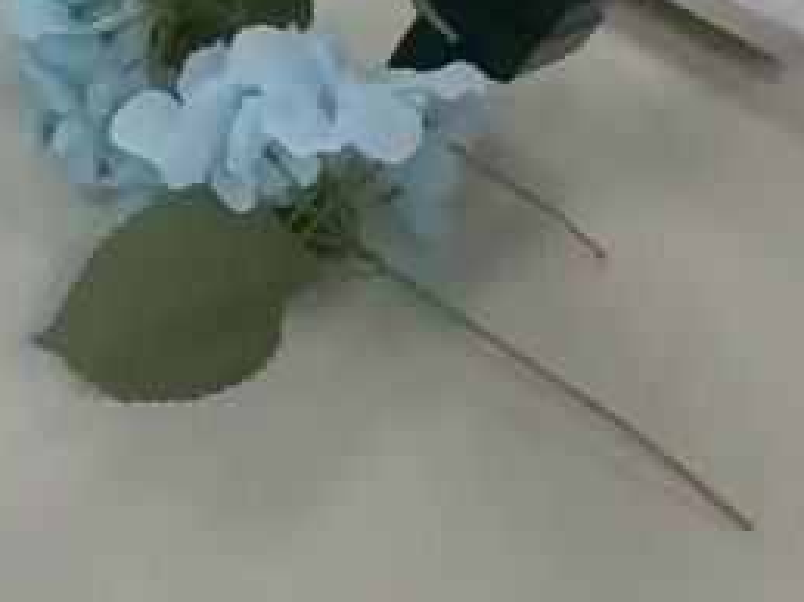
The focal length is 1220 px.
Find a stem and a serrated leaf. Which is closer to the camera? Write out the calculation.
Stem: pixel (383, 265), depth ≈ 51.1 cm
Serrated leaf: pixel (184, 293), depth ≈ 45.8 cm
Compare the depths: 45.8 < 51.1
Closer: serrated leaf
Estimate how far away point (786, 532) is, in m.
0.493
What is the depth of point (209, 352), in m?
0.469
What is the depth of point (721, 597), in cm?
46.3
